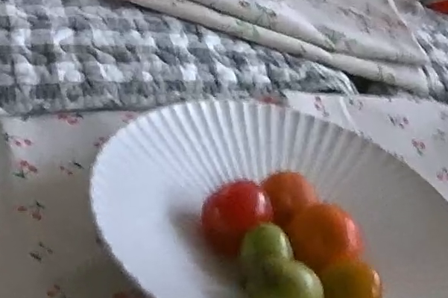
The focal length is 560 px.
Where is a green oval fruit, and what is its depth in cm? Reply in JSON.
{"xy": [284, 290], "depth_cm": 23.0}
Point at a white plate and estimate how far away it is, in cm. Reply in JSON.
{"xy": [159, 165], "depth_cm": 30.4}
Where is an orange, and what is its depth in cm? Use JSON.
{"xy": [321, 232], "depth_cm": 26.1}
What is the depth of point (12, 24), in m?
0.38
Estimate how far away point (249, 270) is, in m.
0.25
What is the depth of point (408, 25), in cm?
54.0
